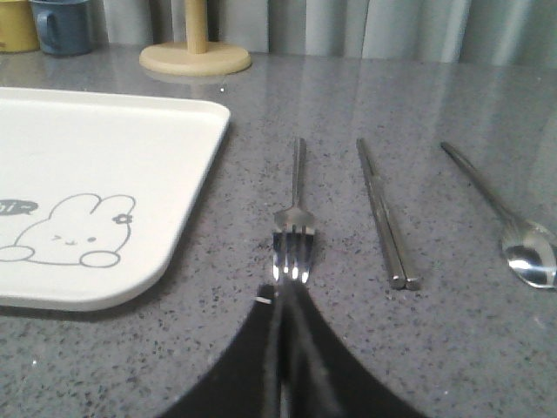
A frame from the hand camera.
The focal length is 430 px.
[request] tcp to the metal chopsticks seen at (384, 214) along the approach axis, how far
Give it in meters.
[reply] 0.155 meters
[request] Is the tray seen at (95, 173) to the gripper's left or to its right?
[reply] left
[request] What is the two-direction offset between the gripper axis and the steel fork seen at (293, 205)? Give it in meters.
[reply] right: 0.008 meters / down: 0.032 meters
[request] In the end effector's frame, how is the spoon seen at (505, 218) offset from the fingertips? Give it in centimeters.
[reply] right: 14.5 centimeters / down: 4.0 centimeters / forward: 16.2 centimeters
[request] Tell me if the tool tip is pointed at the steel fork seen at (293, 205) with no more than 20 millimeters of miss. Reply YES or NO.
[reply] NO
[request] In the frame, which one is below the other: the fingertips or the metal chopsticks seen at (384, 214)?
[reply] the fingertips
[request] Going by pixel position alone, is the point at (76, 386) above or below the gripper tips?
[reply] below
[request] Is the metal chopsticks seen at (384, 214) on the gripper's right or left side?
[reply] right
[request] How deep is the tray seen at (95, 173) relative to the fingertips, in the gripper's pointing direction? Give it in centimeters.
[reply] 19.6 centimeters
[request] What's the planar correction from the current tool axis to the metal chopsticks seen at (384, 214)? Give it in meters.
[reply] right: 0.065 meters / down: 0.035 meters
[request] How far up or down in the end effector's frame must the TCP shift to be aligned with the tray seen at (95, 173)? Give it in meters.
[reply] down: 0.020 meters
